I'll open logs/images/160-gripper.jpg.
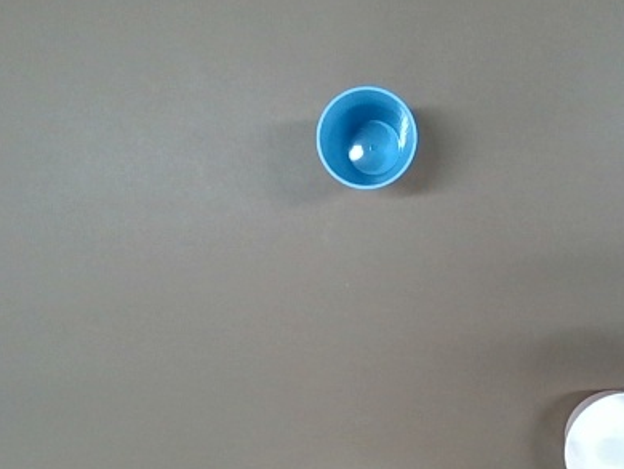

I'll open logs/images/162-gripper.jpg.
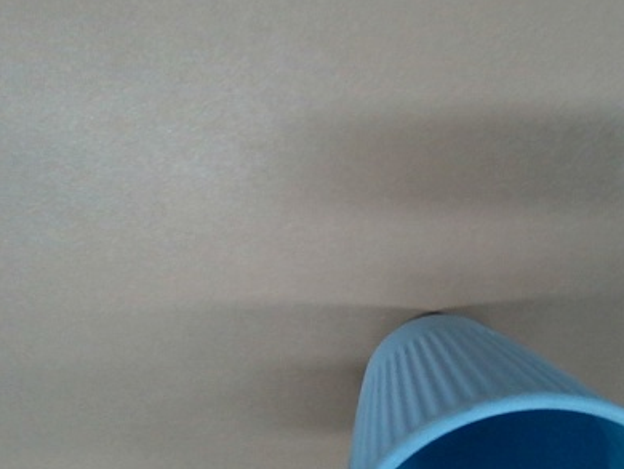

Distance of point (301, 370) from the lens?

22.5 cm

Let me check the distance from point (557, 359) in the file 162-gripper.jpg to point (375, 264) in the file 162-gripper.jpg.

7.6 cm

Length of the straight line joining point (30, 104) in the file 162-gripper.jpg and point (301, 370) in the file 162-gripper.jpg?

12.7 cm

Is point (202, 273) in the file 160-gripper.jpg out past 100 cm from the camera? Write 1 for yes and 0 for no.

0

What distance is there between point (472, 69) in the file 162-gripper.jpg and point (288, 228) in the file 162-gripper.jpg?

8.1 cm

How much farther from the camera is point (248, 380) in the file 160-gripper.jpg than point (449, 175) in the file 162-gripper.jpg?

44.1 cm

